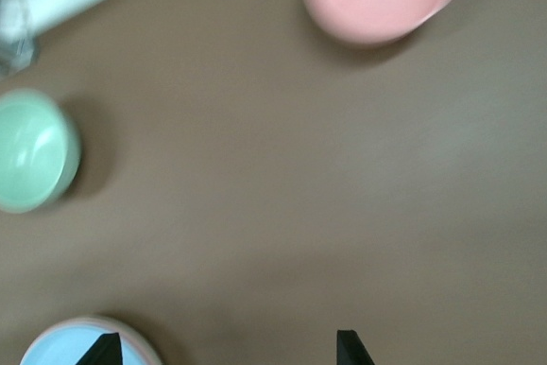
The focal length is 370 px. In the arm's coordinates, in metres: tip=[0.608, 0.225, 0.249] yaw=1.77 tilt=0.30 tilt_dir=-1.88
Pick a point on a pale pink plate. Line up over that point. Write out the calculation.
Pale pink plate: pixel (361, 9)
Spot straight below the gripper: (300, 264)
Gap right in the picture ≈ 0.069 m
Gap up in the picture ≈ 0.266 m
Picture right, in the arm's axes = (cos(yaw), sin(yaw)) = (cos(1.77), sin(1.77)) = (-0.198, 0.980)
Picture up, in the arm's axes = (-sin(yaw), cos(yaw)) = (-0.980, -0.198)
Move = gap right × picture right + gap up × picture up = 0.069 × (-0.198, 0.980) + 0.266 × (-0.980, -0.198) = (-0.274, 0.015) m
Goal = tip + move = (0.608, 0.225) + (-0.274, 0.015) = (0.334, 0.240) m
Distance to move = √((-0.274)² + 0.015²) = 0.274 m
Lined up before the move (within 0.02 m)? 0.274 ≥ 0.02, so no
